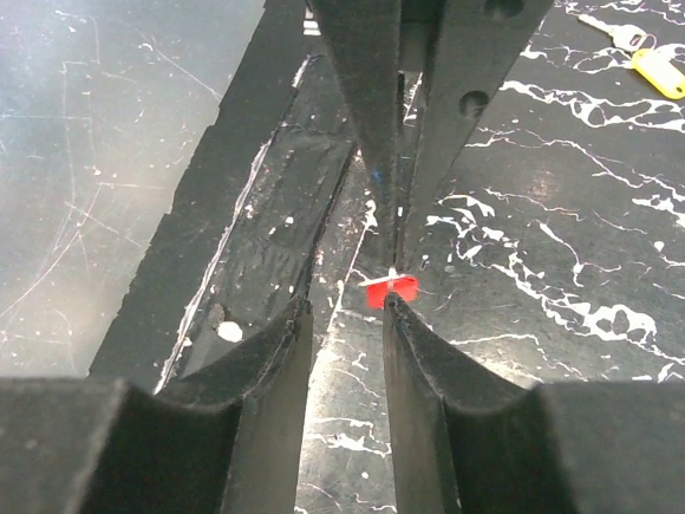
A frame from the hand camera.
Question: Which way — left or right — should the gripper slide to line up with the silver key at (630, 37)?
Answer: right

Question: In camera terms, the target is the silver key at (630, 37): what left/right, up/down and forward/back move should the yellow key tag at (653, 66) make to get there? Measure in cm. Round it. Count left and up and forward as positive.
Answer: [+1, +3, +1]

